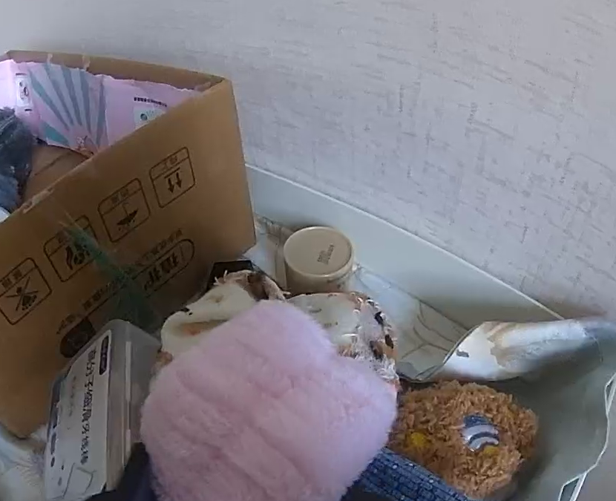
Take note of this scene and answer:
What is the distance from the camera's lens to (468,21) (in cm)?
13.8

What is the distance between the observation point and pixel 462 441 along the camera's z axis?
0.14 m

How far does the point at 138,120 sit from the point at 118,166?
0.10m

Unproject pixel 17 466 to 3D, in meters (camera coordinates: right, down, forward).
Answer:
(-0.134, 0.097, 0.164)

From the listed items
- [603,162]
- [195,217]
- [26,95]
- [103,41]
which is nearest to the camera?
[603,162]

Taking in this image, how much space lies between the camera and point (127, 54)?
265mm

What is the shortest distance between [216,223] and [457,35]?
140 mm

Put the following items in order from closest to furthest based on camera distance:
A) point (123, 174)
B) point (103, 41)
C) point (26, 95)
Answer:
point (123, 174) < point (103, 41) < point (26, 95)

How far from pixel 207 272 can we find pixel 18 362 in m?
0.10

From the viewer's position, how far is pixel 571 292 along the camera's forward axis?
0.16 metres

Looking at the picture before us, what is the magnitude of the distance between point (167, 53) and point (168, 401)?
0.22 m

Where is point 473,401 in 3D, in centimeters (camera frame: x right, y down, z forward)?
(6.2, 5.1, 15.3)

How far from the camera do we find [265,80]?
0.702 feet

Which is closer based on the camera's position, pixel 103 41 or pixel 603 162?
pixel 603 162

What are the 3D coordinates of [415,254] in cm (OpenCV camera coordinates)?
(5.0, 0.1, 21.2)

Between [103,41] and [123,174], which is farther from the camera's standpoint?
[103,41]

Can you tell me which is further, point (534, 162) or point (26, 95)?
point (26, 95)

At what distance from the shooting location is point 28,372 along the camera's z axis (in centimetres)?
15.9

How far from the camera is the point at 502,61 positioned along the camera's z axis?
5.47 inches

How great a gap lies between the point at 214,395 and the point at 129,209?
4.24 inches

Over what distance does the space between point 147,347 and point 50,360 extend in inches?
2.15

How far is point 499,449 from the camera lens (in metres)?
0.14

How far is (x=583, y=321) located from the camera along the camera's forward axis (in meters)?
0.15
